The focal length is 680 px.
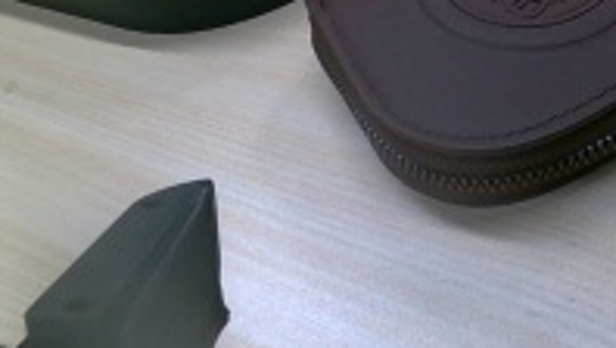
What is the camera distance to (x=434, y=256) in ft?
0.528

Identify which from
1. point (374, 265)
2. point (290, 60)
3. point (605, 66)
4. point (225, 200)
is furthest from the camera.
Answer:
point (290, 60)

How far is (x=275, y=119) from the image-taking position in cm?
20.5

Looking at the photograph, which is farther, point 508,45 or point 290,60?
point 290,60

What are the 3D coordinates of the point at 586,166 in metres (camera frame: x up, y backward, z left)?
(0.002, -0.153, -0.065)

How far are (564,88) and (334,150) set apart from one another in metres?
0.068

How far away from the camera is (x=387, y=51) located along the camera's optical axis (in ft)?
0.548

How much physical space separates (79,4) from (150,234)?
0.197 m

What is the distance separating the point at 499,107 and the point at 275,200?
69 mm

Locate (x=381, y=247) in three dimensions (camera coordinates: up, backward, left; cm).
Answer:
(-1.8, -16.7, -1.8)

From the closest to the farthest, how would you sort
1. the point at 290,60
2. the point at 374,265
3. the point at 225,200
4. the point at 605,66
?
the point at 605,66
the point at 374,265
the point at 225,200
the point at 290,60

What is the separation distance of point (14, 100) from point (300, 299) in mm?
144

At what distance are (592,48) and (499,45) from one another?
0.070 ft

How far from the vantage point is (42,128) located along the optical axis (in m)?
0.239

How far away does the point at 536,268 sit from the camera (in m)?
0.150

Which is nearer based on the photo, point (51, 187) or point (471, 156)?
point (471, 156)

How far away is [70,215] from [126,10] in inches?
3.02

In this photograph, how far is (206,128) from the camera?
21.2 cm

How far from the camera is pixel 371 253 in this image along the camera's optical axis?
0.167 metres

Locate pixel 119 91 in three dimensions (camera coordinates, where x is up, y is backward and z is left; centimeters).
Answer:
(2.8, -23.6, 6.2)

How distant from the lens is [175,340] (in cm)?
8.4

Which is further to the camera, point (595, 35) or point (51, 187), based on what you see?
point (51, 187)

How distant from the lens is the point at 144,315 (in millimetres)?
74
